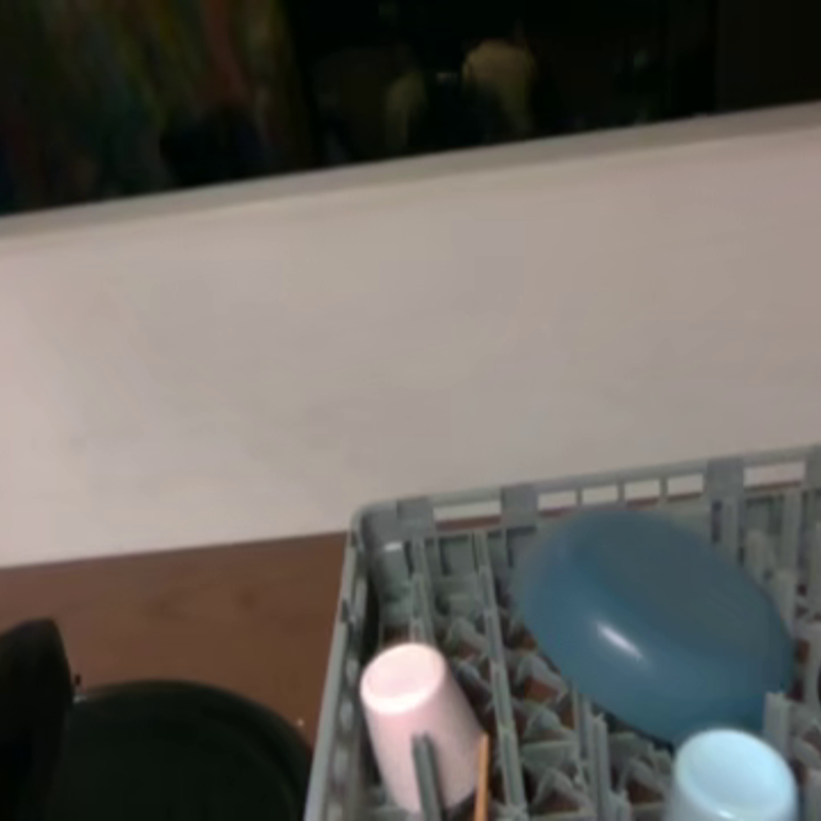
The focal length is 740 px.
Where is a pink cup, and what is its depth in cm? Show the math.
Position in the image: (413, 698)
Endpoints: (373, 742), (471, 712)
Size in the image = √((471 − 373)² + (742 − 712)²) = 102 px
Physical size ≈ 6.4 cm
Distance from the camera = focal length × physical size ÷ size in the image = 740 × 6.4 ÷ 102 = 46.4 cm
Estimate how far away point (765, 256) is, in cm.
70.4
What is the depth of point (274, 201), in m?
0.687
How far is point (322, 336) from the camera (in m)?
0.737
